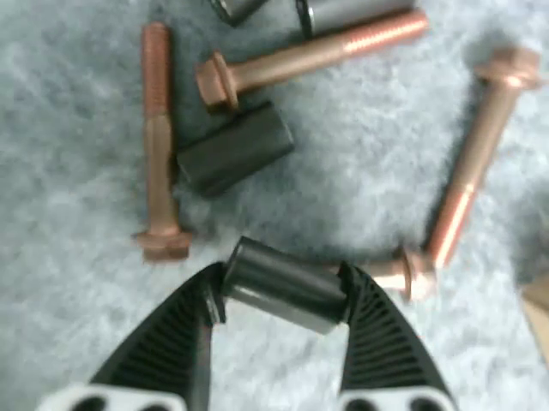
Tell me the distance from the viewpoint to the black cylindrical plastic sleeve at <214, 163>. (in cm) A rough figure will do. Its depth is about 12 cm.
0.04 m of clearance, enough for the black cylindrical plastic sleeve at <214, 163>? Yes.
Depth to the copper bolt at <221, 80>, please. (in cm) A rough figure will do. The depth is 11 cm.
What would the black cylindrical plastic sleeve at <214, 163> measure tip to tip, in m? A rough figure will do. It measures roughly 0.03 m.
